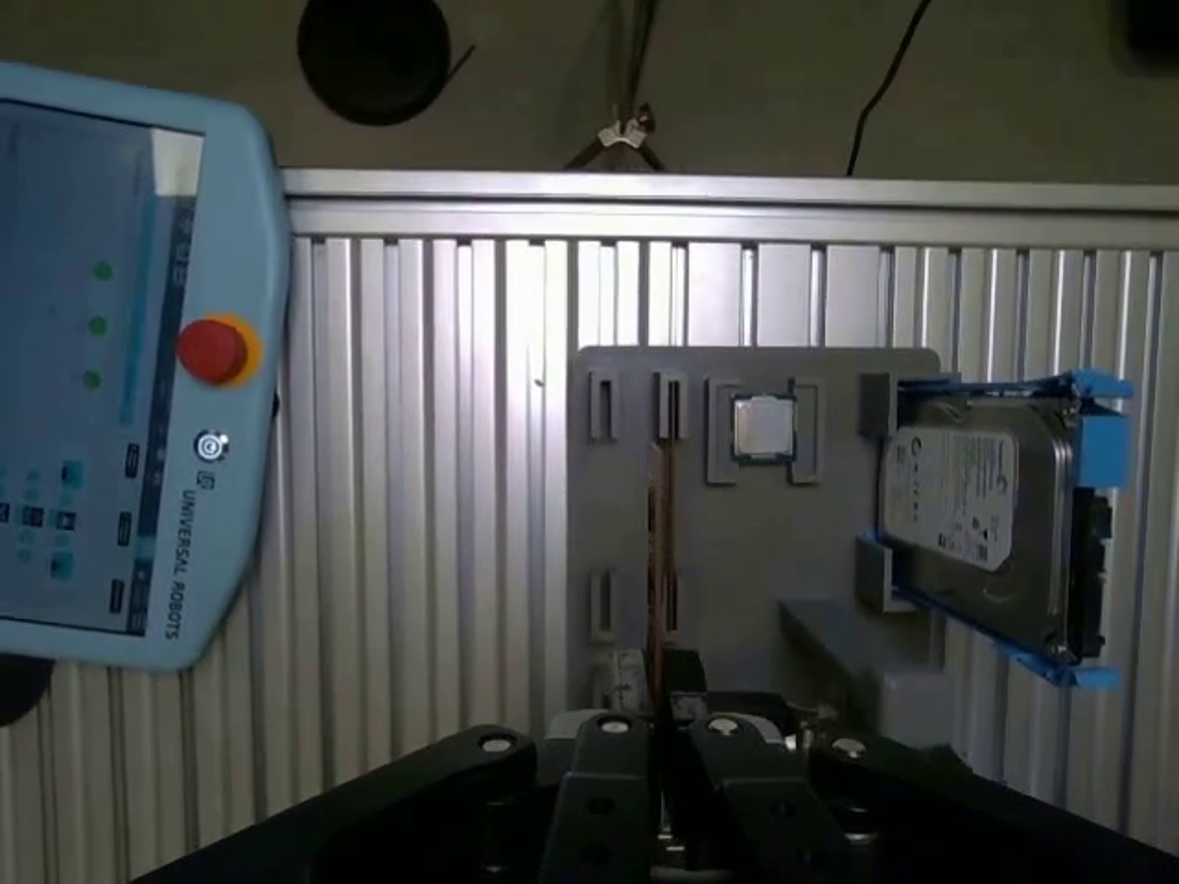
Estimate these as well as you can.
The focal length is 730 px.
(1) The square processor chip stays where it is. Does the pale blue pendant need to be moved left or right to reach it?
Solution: right
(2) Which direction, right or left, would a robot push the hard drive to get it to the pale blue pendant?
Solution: left
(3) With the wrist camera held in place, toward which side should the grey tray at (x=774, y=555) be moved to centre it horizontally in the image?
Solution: left
